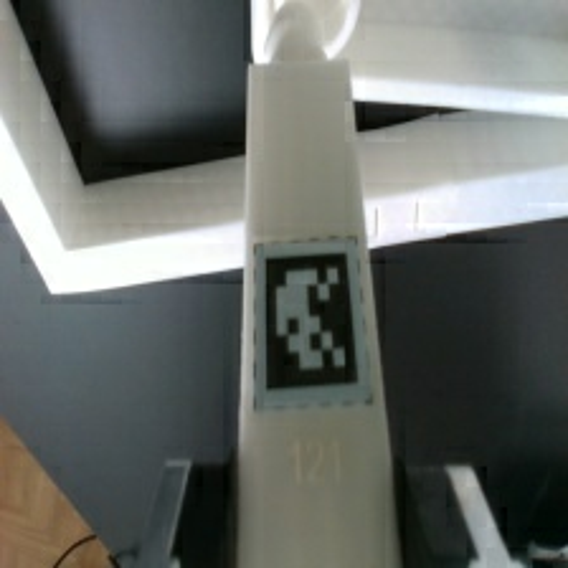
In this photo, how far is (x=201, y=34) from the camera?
193 millimetres

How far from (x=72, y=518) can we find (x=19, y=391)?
2.083 meters

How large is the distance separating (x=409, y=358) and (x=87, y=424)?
0.923ft

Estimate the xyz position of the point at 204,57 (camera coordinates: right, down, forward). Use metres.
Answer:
(-0.041, -0.062, 0.198)

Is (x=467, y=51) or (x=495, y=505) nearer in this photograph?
(x=467, y=51)

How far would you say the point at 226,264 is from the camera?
8.53 inches

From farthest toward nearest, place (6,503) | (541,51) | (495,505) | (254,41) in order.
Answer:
(6,503) > (495,505) > (541,51) > (254,41)

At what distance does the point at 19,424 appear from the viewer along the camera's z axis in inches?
14.30

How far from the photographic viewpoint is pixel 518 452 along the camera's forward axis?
371 millimetres

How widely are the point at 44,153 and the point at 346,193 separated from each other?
0.582 ft

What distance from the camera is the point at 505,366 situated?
311mm

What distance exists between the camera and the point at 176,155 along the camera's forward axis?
0.225 metres

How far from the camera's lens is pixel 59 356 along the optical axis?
0.315 metres

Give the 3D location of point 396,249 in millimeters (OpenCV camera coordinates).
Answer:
(70, -11, 256)

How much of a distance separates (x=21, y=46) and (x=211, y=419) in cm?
22.0

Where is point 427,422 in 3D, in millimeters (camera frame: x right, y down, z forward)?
(121, 70, 351)

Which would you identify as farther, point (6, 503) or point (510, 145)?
point (6, 503)

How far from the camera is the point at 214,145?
0.222 m

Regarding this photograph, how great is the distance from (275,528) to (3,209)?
0.249 metres

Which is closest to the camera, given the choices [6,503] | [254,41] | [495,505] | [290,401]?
[290,401]

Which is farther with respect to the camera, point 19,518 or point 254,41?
point 19,518

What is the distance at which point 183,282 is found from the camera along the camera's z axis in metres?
0.274
